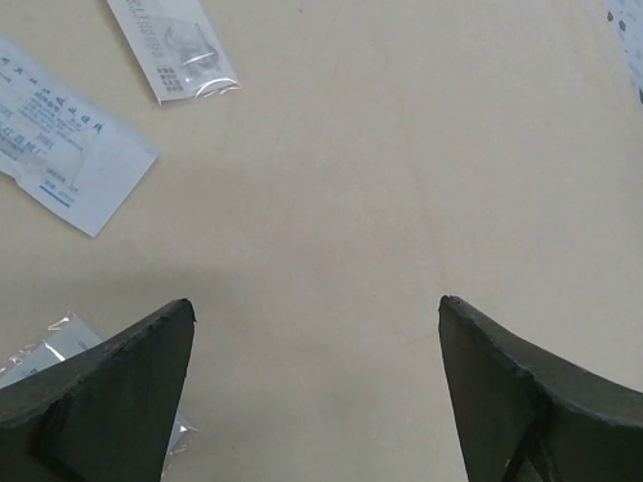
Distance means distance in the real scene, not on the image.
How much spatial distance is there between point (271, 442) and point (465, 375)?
131mm

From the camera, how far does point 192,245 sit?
0.231 meters

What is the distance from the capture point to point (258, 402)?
0.742 ft

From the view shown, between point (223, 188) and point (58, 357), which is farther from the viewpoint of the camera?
point (223, 188)

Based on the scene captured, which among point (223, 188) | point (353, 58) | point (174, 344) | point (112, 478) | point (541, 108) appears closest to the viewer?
point (112, 478)

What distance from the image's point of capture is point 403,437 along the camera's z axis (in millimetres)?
255

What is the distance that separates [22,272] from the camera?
197mm

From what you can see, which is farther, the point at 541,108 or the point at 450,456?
the point at 541,108

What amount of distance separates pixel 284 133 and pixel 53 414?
212mm

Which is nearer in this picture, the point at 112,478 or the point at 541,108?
the point at 112,478

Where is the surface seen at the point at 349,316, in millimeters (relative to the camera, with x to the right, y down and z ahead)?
(15, 39, 259)

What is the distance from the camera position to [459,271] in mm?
303

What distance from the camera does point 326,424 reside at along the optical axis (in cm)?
23.8

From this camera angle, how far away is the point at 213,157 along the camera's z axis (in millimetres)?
248

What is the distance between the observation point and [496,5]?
1.324 ft

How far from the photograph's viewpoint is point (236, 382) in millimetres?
224

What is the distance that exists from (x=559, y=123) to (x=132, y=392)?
0.398 m

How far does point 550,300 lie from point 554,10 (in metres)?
0.285

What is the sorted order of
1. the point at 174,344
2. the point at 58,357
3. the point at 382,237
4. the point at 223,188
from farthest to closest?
the point at 382,237
the point at 223,188
the point at 58,357
the point at 174,344

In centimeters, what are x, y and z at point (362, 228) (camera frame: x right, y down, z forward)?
(2.3, -0.7, 27.8)

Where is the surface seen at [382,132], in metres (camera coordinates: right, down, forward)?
(0.037, -0.067, 0.304)

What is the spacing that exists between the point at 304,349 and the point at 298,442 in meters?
0.041

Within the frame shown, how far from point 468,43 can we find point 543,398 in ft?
1.150
